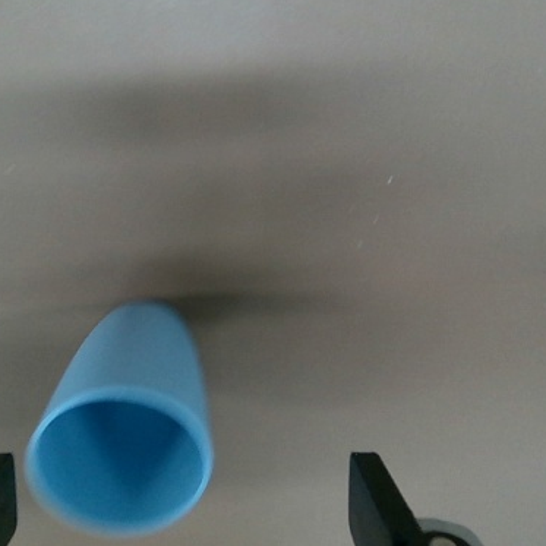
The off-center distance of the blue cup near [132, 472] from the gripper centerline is 3 centimetres left.
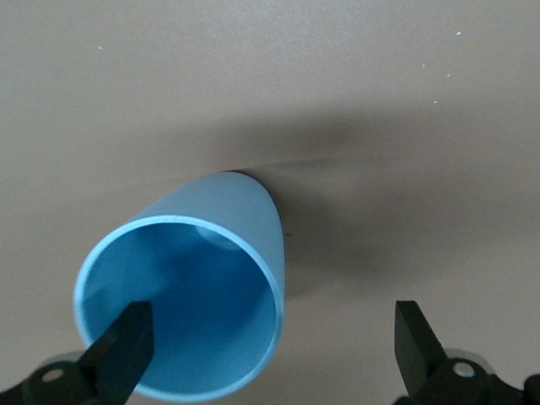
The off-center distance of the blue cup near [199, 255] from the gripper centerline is 5 centimetres left.
